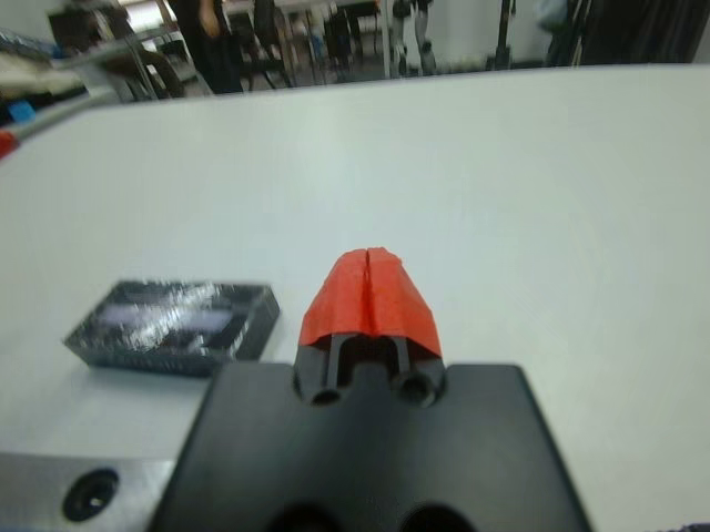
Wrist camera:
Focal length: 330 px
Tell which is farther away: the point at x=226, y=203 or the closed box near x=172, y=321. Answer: The point at x=226, y=203
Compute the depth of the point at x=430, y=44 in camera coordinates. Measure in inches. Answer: About 99.3 inches
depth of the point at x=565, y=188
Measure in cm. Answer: About 26.9 centimeters
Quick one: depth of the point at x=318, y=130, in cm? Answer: About 44.6 centimeters
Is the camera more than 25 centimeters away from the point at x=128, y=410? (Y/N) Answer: N
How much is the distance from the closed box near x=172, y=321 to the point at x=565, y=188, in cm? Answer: About 30.0 centimeters
